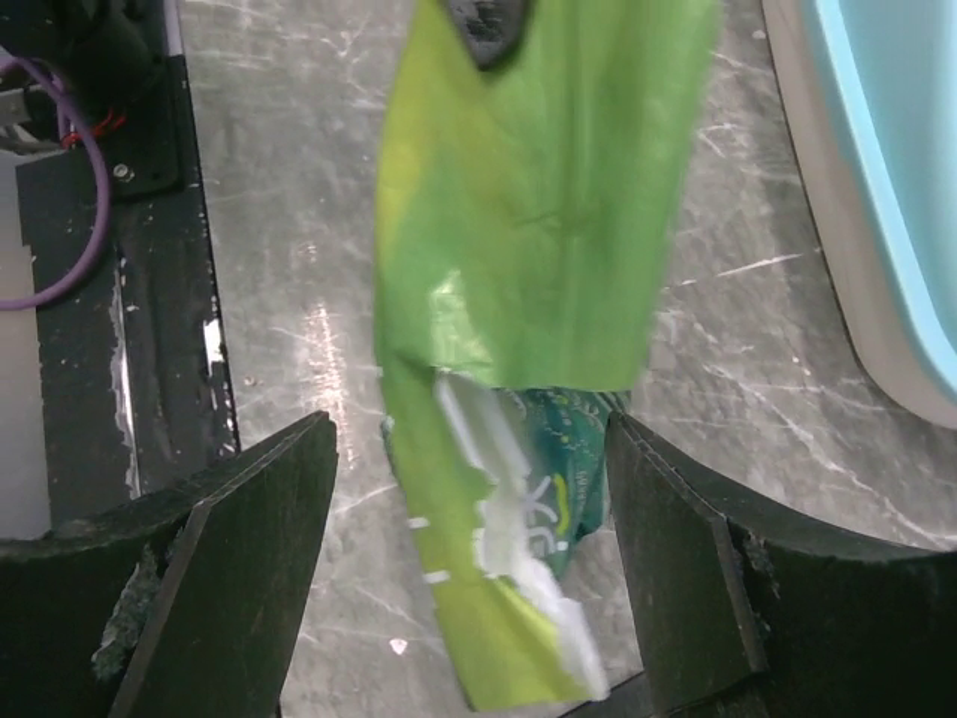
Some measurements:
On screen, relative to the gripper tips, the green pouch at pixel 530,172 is higher.
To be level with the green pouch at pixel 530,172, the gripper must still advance 1.7 in.
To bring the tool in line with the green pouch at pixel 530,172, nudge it right.
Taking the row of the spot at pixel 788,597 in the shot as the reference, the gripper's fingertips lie above it.
